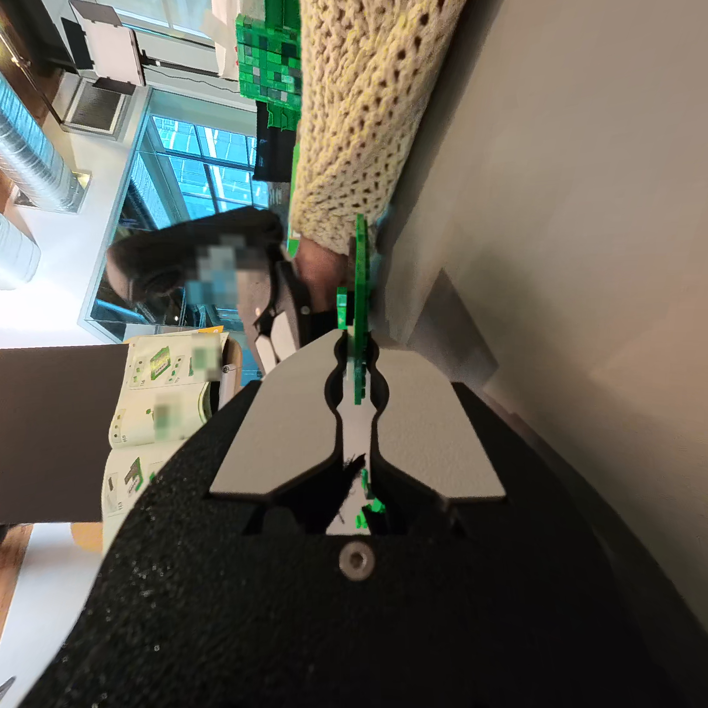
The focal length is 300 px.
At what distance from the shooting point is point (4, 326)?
2.351m

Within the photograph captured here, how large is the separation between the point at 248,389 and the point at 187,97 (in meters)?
5.028

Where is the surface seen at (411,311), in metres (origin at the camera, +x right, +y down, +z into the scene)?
(0.037, -0.027, 0.190)

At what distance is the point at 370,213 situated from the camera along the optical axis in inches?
8.15

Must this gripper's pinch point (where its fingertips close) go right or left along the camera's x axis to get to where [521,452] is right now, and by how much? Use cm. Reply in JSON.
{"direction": "right", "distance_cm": 4.1}

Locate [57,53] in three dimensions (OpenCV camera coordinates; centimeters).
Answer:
(-302.9, -307.0, 303.3)

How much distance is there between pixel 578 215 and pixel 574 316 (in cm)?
2.9

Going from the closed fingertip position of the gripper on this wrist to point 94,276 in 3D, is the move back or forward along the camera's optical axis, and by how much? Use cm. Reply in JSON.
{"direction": "forward", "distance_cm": 245.8}

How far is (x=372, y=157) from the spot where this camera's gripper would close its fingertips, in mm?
110

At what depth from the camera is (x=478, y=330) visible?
124 mm

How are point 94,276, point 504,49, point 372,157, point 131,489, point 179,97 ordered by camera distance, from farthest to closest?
1. point 179,97
2. point 94,276
3. point 131,489
4. point 372,157
5. point 504,49

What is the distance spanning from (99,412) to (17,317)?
293.2 cm

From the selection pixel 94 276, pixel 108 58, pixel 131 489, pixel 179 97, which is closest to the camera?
pixel 131 489

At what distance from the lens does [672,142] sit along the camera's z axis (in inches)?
2.52

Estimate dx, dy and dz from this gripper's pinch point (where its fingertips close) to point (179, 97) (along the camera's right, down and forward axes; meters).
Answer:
(-2.082, -3.042, 3.389)

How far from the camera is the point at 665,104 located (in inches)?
2.58

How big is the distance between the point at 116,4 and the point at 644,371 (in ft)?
17.570

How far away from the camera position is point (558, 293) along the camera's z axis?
0.089 meters

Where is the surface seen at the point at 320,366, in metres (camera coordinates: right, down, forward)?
(-0.012, 0.004, 0.102)

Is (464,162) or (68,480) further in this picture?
(68,480)

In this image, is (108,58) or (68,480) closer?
(68,480)

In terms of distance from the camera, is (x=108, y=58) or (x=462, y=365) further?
(x=108, y=58)

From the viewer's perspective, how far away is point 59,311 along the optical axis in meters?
2.442

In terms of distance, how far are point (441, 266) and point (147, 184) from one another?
5.363m

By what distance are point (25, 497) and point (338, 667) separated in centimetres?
68.3

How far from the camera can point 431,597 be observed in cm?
4.5

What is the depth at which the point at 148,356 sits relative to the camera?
0.525 metres
